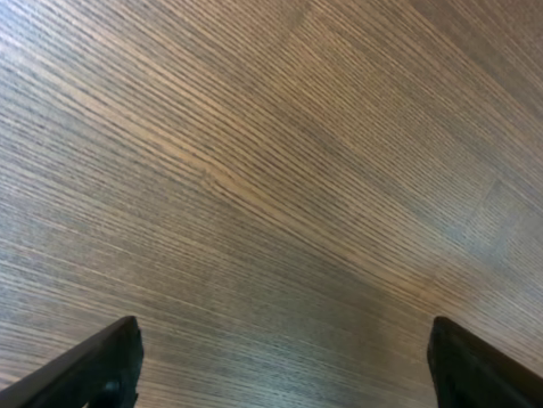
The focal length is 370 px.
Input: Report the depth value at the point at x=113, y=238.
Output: Around 17.4 centimetres
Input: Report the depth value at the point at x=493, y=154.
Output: Around 22.9 centimetres
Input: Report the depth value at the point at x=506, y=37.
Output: Around 21.1 centimetres
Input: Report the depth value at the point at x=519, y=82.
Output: Around 22.2 centimetres
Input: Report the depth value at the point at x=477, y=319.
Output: Around 26.0 centimetres
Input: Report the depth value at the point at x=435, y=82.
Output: Around 20.4 centimetres
